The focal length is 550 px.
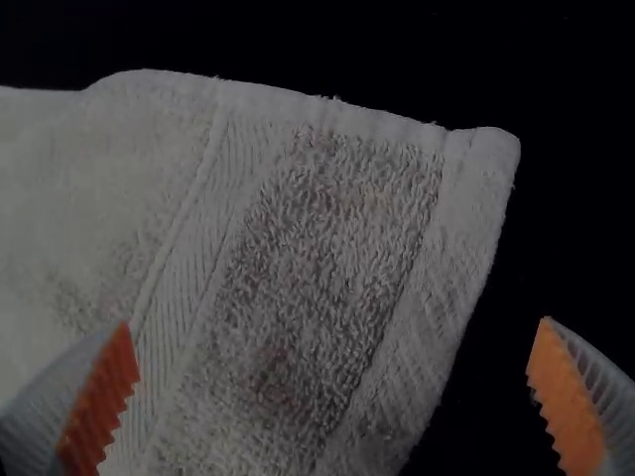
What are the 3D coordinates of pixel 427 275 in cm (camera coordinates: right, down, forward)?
(2.4, 0.6, 12.5)

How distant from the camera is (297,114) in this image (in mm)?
148

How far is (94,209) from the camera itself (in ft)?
0.571

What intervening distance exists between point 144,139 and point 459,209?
10.5 centimetres

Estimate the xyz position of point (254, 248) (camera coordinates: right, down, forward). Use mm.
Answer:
(-18, 0, 144)

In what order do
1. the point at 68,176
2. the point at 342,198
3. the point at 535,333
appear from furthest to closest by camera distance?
the point at 68,176
the point at 342,198
the point at 535,333

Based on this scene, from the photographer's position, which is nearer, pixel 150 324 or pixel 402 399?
pixel 402 399

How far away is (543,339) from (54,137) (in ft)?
0.632

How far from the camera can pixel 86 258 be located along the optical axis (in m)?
0.171

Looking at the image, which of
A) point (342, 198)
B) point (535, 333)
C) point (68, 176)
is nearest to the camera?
point (535, 333)

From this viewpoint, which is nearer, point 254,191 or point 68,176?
point 254,191

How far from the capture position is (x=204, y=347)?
0.470 ft

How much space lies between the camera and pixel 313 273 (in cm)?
13.6

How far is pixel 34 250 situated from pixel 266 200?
0.106 metres

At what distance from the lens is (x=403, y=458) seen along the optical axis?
0.117 m

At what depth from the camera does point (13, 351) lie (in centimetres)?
18.0

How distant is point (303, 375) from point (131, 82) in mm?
122

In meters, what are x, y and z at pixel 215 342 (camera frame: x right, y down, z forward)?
(-0.029, 0.025, 0.142)

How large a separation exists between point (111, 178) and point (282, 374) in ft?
0.304

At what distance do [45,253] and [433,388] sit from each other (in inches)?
5.80

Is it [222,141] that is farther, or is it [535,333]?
[222,141]

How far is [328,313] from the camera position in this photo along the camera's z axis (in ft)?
0.434

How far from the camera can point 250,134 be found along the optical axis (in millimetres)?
153
